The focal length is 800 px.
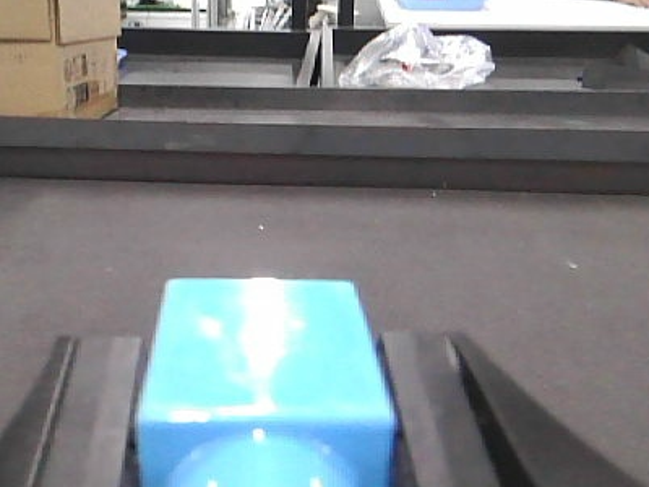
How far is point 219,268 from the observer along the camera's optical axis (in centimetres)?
75.4

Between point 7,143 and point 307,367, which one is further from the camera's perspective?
point 7,143

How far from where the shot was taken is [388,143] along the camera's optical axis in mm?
903

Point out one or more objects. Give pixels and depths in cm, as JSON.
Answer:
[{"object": "belt", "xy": [550, 299], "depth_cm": 72.6}, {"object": "light blue block", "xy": [262, 364], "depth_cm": 10.0}]

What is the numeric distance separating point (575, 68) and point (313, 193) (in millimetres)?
1057

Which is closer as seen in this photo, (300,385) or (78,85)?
(300,385)

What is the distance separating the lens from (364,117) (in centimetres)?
119.2

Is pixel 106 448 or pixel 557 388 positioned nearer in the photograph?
pixel 106 448

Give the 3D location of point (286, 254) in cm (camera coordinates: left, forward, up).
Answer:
(3.8, 78.3, -1.0)

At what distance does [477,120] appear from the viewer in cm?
117.3

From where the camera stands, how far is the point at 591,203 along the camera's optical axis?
2.989ft

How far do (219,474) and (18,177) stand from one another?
36.47 inches

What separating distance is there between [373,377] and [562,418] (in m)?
0.52

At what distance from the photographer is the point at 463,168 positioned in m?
0.92

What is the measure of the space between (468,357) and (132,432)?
0.04m

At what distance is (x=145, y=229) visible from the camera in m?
0.82

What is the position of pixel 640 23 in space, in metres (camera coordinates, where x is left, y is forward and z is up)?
(-0.750, 1.969, 0.528)

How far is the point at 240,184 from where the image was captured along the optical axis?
93.7 centimetres
